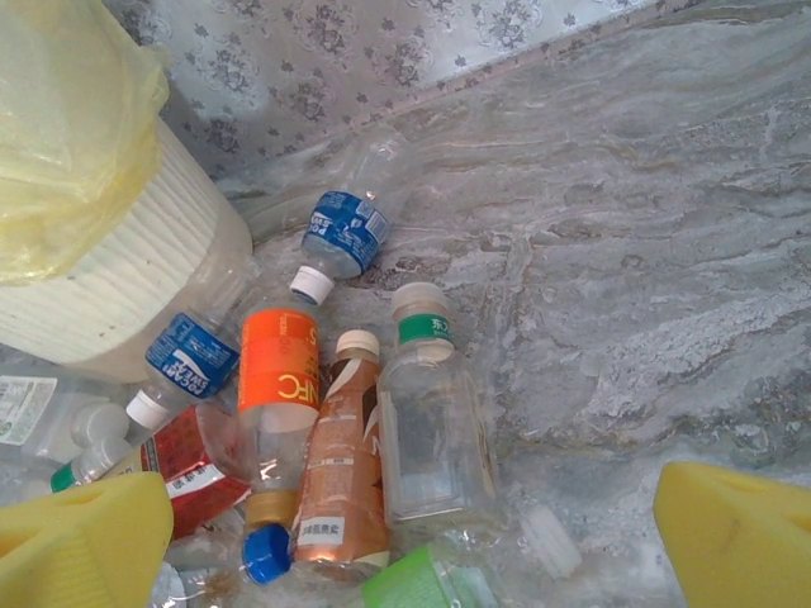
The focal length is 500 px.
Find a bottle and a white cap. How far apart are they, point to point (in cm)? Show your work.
Bottle: at (350, 218), depth ≈ 39.9 cm
White cap: at (311, 284), depth ≈ 39.8 cm
Difference in the image plane ≈ 6.2 cm
Depth difference = 39.9 - 39.8 = 0.1 cm
Distance = √(difference in the image plane² + depth difference²) = √(6.2² + 0.1²) = 6.2 cm
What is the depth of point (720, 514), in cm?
7.6
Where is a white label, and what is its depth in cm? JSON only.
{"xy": [27, 395], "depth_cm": 43.6}
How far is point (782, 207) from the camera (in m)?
0.334
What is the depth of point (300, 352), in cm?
36.0
